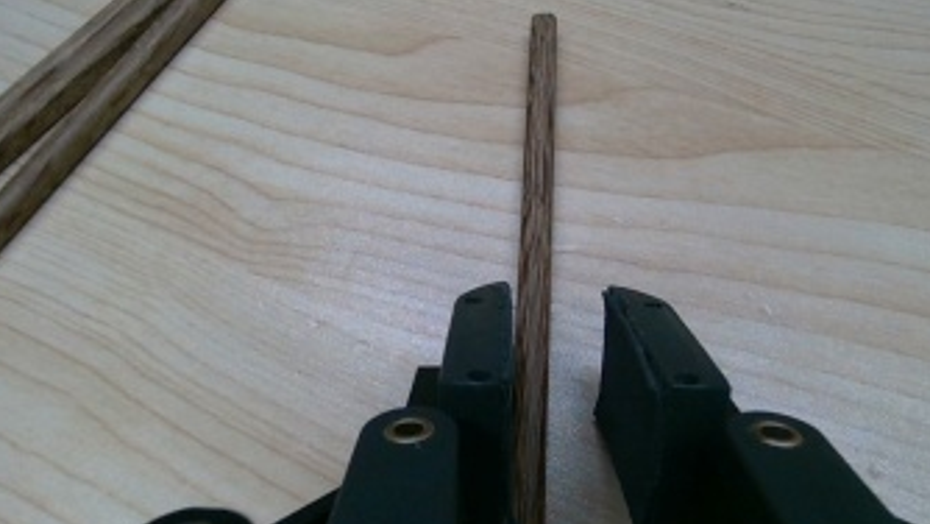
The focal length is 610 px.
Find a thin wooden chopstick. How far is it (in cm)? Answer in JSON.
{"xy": [4, 129], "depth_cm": 14.3}
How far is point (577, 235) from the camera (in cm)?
13.1
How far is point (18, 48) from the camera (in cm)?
16.7
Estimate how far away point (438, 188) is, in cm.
13.8
